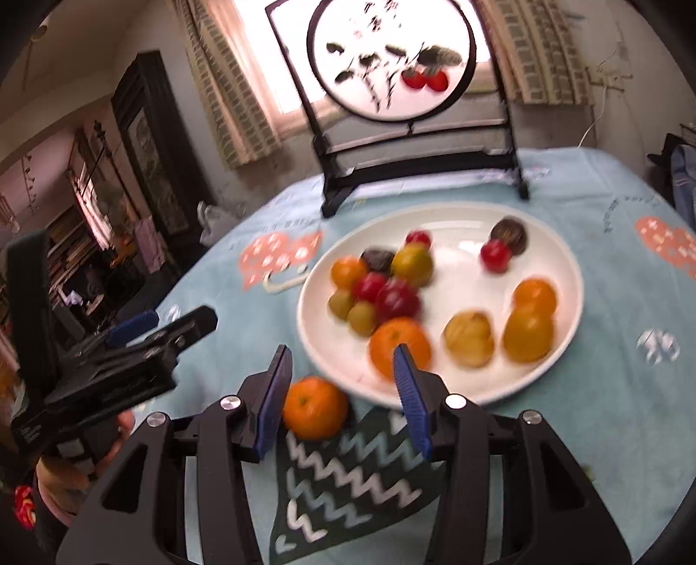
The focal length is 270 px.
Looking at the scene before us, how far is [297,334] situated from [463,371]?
0.526 ft

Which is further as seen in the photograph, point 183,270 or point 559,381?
point 183,270

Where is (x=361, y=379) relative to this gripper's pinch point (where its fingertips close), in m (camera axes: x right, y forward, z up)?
(0.011, 0.049, -0.030)

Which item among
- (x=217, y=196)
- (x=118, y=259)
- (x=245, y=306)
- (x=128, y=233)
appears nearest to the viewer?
(x=245, y=306)

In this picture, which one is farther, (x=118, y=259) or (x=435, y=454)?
(x=118, y=259)

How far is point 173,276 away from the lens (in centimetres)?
181.3

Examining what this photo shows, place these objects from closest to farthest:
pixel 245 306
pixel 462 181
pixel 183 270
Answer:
pixel 245 306 < pixel 462 181 < pixel 183 270

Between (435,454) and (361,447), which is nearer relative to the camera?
(435,454)

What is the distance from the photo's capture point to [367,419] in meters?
0.171

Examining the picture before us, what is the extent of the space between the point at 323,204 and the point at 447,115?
73.5cm

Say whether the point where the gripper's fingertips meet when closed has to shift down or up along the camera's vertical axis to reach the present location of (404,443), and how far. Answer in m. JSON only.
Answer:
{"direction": "down", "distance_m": 0.066}

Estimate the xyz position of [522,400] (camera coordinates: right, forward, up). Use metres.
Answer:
(0.118, 0.137, -0.077)

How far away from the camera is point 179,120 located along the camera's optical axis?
115.6cm

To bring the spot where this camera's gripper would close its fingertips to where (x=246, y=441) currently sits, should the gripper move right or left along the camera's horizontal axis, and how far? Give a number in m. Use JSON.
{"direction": "left", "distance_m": 0.029}

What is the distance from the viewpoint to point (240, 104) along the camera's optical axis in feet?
3.092

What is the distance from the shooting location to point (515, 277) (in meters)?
0.213

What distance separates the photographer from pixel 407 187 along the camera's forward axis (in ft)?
1.531

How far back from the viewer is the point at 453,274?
0.817 feet

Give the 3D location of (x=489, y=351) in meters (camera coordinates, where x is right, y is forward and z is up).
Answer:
(0.093, 0.150, -0.044)

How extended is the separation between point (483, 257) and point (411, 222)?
0.375 feet

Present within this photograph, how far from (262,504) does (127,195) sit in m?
2.333

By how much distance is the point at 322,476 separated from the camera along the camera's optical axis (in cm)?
14.6

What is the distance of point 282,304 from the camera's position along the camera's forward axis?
30.8cm

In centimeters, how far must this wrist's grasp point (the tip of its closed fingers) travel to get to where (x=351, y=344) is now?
9.3

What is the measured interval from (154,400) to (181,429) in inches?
10.68

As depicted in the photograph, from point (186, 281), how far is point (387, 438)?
455 mm

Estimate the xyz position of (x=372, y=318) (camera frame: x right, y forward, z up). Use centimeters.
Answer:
(2.3, 21.6, -2.8)
